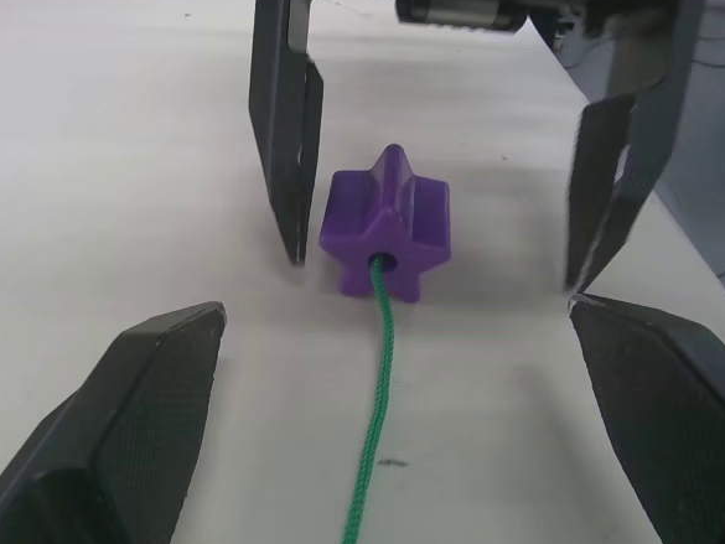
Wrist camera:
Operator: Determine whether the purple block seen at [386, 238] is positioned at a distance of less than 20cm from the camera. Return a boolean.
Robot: true
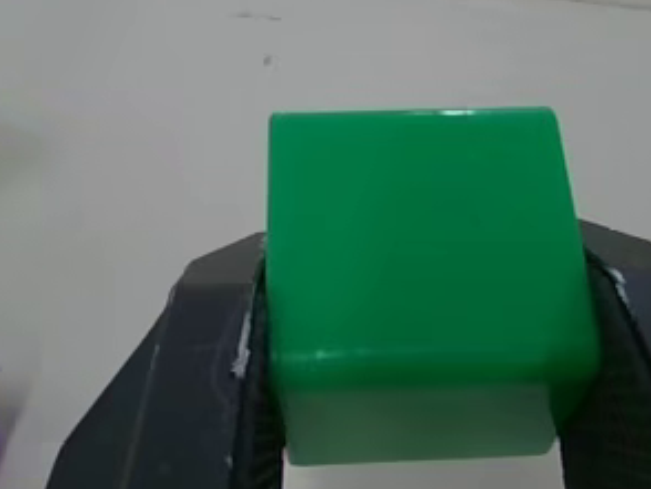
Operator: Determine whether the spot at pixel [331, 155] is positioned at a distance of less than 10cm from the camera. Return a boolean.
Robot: true
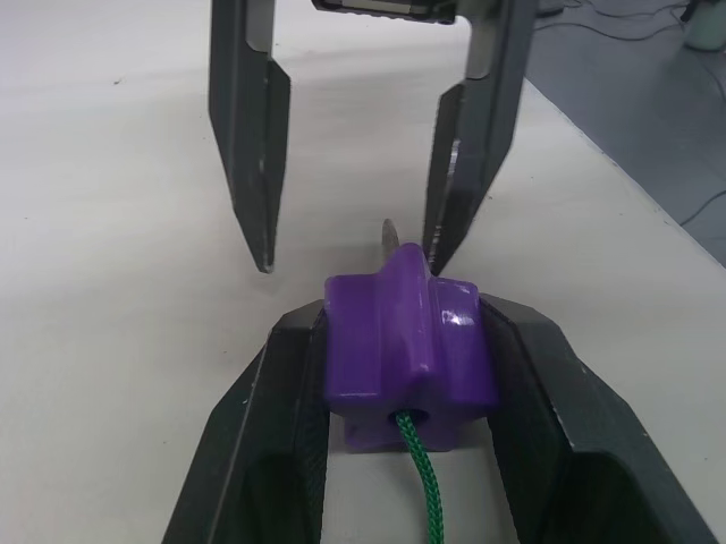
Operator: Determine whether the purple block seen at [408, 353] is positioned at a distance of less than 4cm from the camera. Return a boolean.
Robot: false
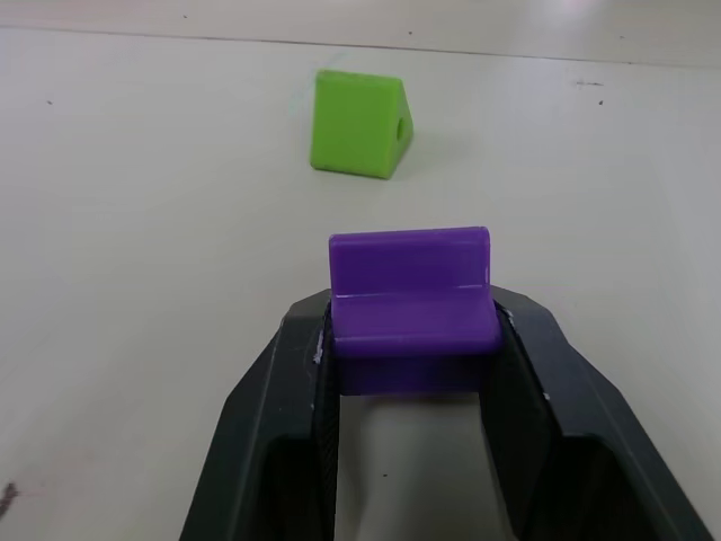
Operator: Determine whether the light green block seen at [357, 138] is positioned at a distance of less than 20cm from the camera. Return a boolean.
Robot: true
